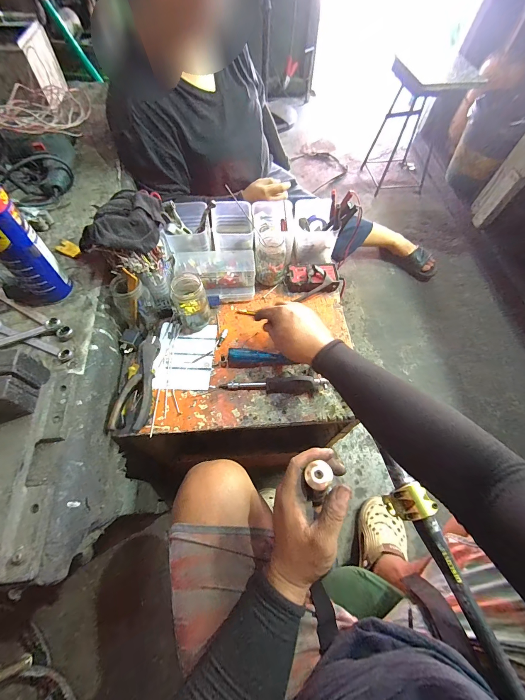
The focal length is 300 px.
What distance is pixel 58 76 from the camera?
852 mm

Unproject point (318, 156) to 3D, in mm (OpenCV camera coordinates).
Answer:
(330, -1144, 1783)

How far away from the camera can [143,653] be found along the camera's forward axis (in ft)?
2.412

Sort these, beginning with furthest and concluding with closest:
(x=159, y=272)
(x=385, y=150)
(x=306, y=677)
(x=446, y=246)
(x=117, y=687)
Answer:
1. (x=385, y=150)
2. (x=446, y=246)
3. (x=117, y=687)
4. (x=159, y=272)
5. (x=306, y=677)

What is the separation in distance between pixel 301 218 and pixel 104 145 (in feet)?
1.818

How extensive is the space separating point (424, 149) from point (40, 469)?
223.7 cm

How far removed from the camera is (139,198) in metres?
0.543

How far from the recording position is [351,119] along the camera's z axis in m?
1.972

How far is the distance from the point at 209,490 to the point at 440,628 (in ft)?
1.193

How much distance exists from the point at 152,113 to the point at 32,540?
80.5 centimetres

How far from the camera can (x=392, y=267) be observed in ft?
4.425

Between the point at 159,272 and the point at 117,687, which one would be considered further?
the point at 117,687

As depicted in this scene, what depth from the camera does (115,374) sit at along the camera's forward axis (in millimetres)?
536

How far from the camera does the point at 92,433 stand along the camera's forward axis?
455 mm

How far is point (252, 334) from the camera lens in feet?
1.977

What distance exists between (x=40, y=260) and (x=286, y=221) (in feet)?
1.557

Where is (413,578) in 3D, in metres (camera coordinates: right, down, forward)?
(0.256, 0.387, 0.510)

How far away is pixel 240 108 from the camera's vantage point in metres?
0.769

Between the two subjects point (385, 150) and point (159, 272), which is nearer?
point (159, 272)

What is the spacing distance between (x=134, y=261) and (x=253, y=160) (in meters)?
0.543

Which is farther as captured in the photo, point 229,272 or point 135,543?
point 135,543

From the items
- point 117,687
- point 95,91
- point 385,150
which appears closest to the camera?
point 117,687

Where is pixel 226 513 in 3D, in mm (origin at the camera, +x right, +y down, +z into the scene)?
(-47, 213, 394)
